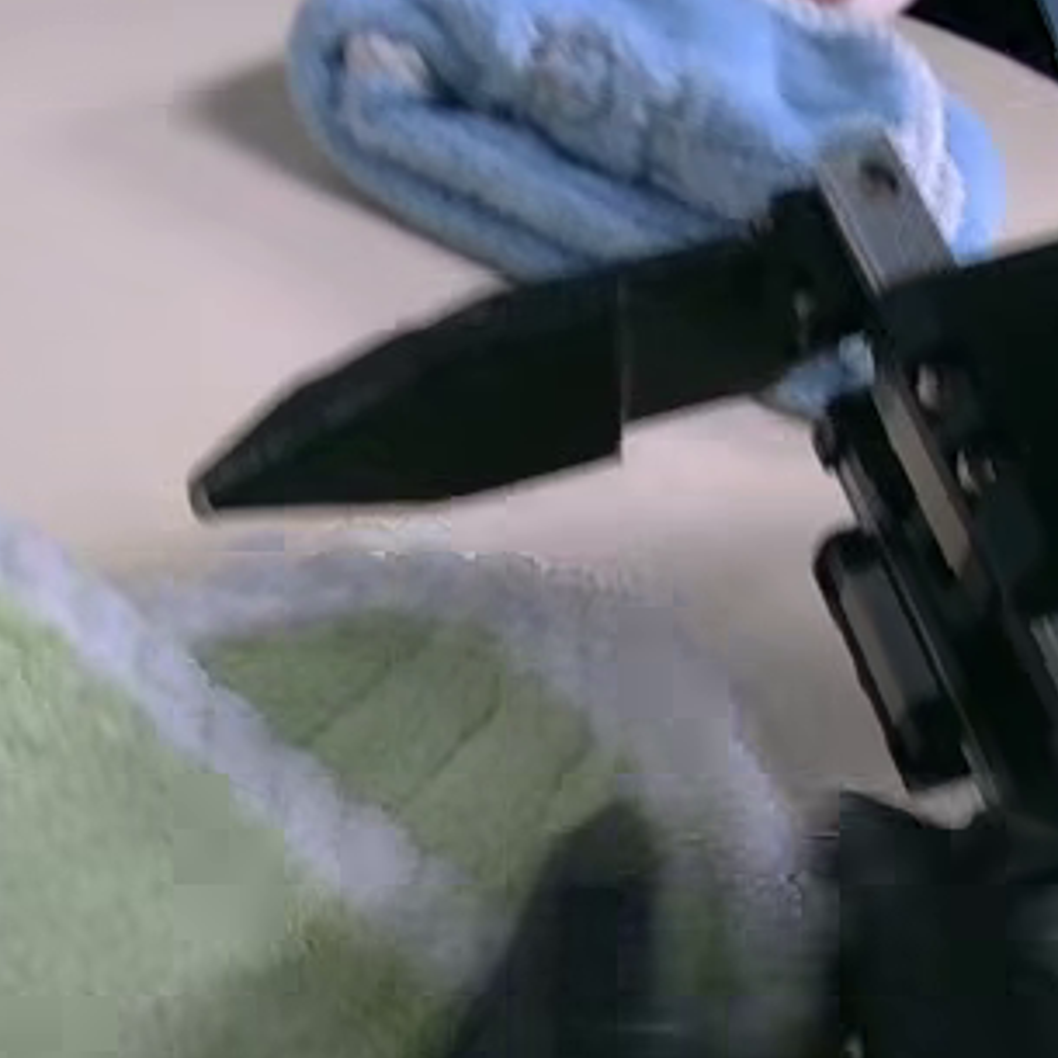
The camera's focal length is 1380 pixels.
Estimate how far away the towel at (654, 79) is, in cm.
32.4
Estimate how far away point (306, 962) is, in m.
0.102
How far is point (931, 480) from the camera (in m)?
0.141
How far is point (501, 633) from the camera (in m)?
0.142
